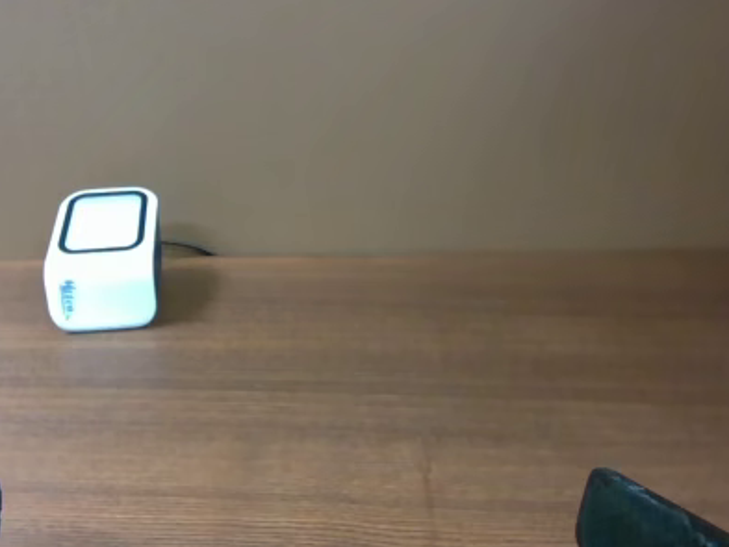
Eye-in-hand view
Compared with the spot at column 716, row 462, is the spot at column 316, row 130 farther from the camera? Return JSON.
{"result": true}
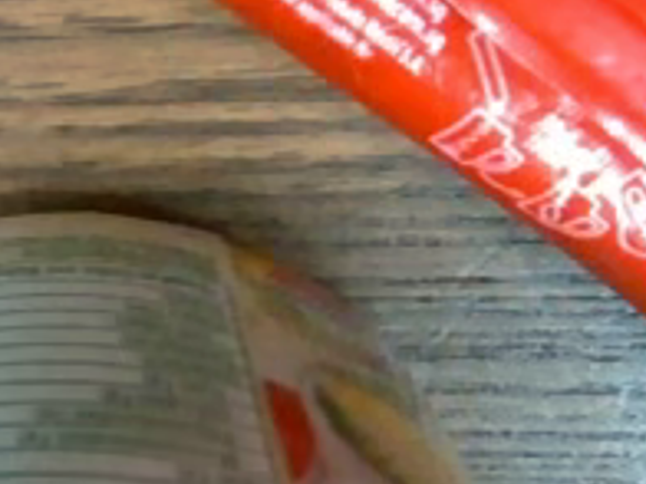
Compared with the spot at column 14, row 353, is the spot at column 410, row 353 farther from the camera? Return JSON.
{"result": true}
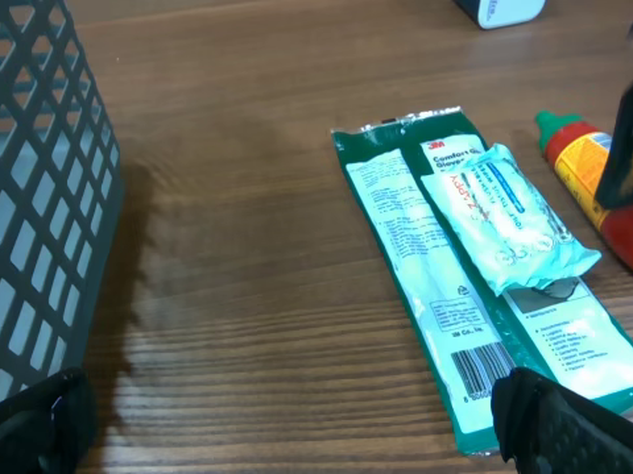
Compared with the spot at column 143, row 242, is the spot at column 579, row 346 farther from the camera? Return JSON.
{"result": false}
